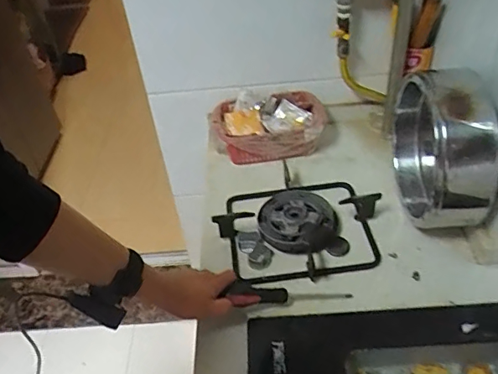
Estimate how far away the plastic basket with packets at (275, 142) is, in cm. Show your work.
Edges: (210, 135), (327, 120)
True size ~ 24.4 cm
Size in pixels = sqrt((327 - 210)**2 + (135 - 120)**2) = 118 px
Focal length ~ 470 px
Depth = focal length * true size / size in pixels = 470 * 24.4 / 118 = 97.2 cm
